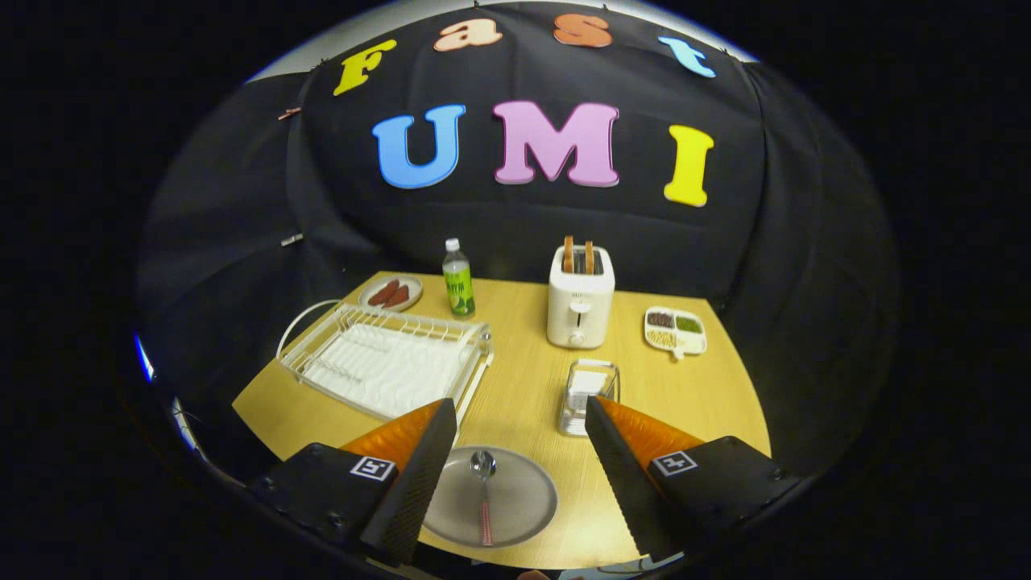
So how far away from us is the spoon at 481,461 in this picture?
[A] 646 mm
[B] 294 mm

[B]

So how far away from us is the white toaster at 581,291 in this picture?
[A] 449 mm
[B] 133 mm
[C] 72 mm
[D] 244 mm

[A]

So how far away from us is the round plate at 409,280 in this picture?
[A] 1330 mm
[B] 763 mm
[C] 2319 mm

[B]

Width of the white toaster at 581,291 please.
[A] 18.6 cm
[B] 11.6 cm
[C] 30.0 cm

[B]

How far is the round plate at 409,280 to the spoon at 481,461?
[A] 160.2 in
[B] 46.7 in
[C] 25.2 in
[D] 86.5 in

[C]

